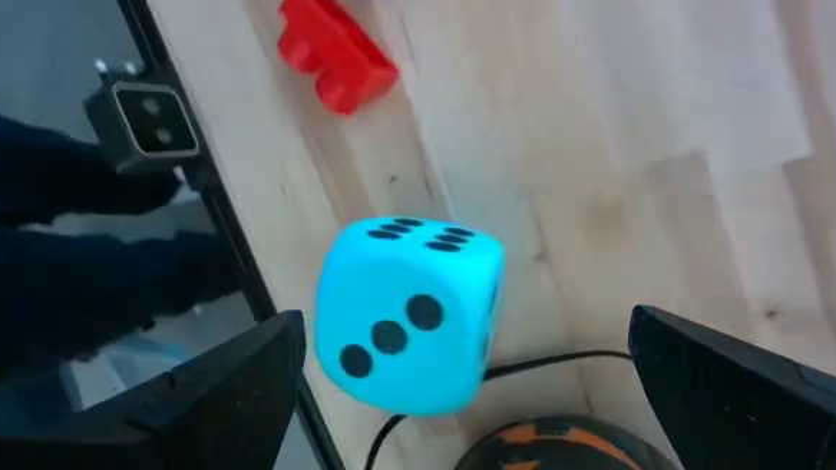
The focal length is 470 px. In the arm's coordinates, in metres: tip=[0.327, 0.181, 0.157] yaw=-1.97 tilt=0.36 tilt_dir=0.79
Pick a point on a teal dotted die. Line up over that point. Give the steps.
Teal dotted die: at (413, 270)
Spot straight below the gripper: (552, 227)
Offset right in the image ~ -0.050 m
Offset up in the image ~ -0.009 m
Image right, in the arm's axes = (cos(yaw), sin(yaw)) = (cos(-1.97), sin(-1.97)) = (-0.389, -0.921)
Image up, in the arm's axes = (-sin(yaw), cos(yaw)) = (0.921, -0.389)
Move = offset right * image right + offset up * image up = -0.050 * (-0.389, -0.921) + (-0.009) * (0.921, -0.389) = (0.011, 0.050) m
Target = tip + move = (0.327, 0.181) + (0.011, 0.050) = (0.338, 0.231) m
Distance to move = sqrt(0.011**2 + 0.050**2) = 0.051 m
Lined up to begin with (within 0.02 m)? 0.051 >= 0.02, so no
